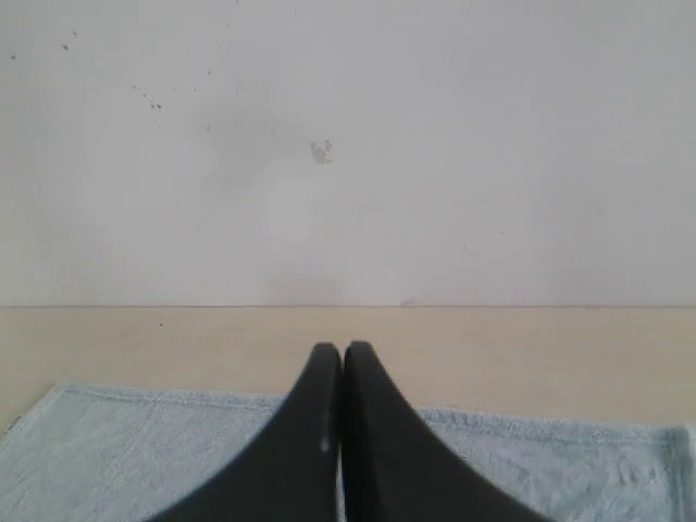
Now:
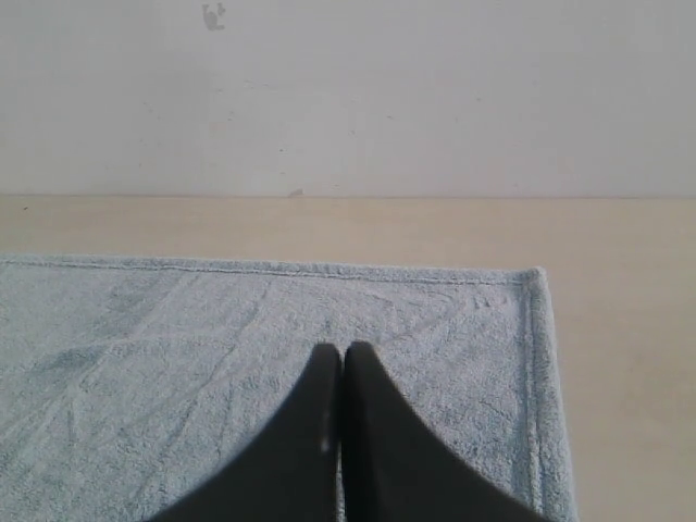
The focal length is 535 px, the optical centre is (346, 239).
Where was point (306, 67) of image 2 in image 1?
[412, 196]
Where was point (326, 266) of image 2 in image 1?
[452, 415]
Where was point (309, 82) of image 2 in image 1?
[416, 208]
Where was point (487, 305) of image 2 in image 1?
[633, 477]
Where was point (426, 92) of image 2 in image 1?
[540, 214]
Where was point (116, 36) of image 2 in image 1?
[233, 177]
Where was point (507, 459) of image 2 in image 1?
out of view
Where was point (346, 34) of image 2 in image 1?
[451, 165]
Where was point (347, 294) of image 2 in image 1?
[478, 455]
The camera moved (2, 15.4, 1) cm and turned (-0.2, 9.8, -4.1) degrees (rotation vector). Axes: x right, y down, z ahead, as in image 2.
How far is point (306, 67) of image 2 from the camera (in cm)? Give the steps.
In image 1: (412, 196)
Lens distortion: small
Without the rotation = (412, 196) rotated by (0.2, -9.8, 4.1) degrees = (323, 196)
Shift in y = 196 − 67 = 129 px
Pixels from centre = 196 − 239 = -43 px
Depth = (focal length × move down − pixels from centre × move ahead) ÷ shift = (535 × 15.4 − (-43) × 1) ÷ 129 = (8239 − (-43)) ÷ 129 = 8282 ÷ 129 = 64.2 cm
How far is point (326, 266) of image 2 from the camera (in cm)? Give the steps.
In image 1: (452, 415)
Lens distortion: small
Without the rotation = (452, 415) rotated by (0.2, -9.8, 4.1) degrees = (347, 414)
Shift in y = 414 − 266 = 148 px
Pixels from centre = 414 − 239 = 175 px
Depth = (focal length × move down − pixels from centre × move ahead) ÷ shift = (535 × 15.4 − 175 × 1) ÷ 148 = (8239 − 175) ÷ 148 = 8064 ÷ 148 = 54.5 cm
